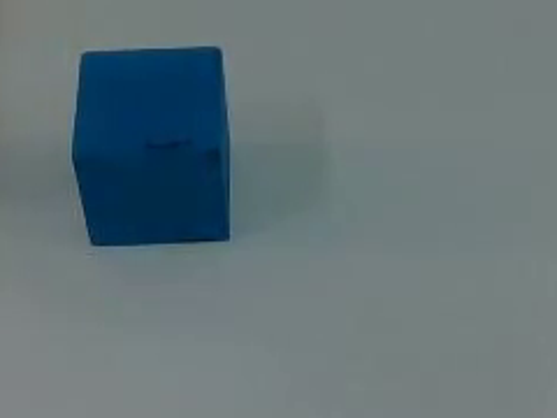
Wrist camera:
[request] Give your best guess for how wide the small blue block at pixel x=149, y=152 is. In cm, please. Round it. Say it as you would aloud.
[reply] Five centimetres.
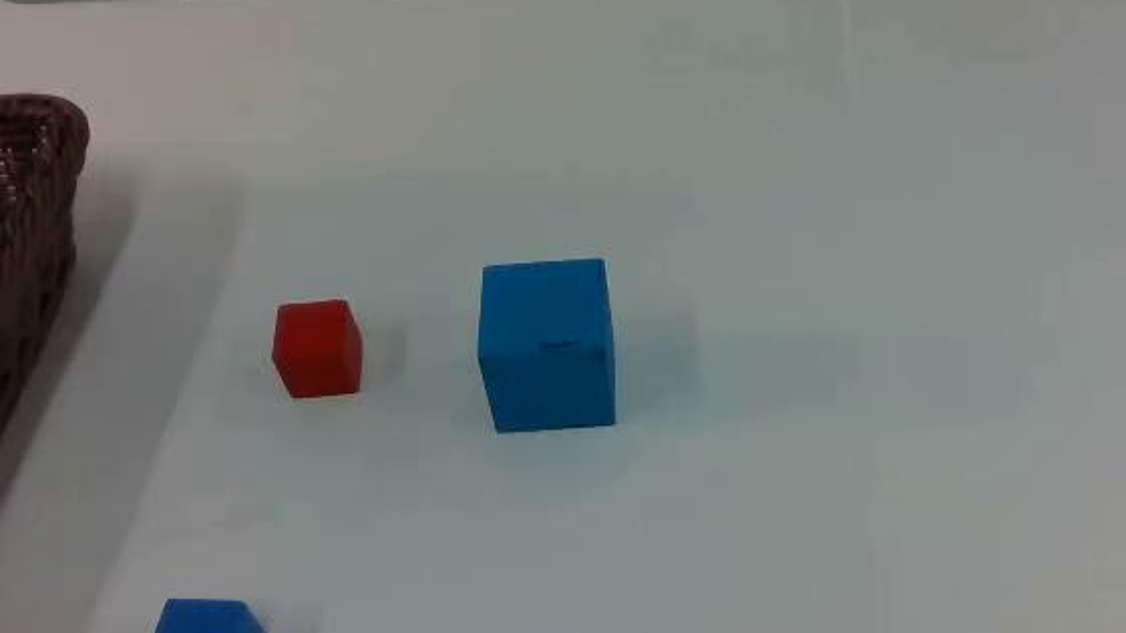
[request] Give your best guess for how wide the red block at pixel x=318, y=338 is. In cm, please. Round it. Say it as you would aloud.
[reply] Four centimetres.
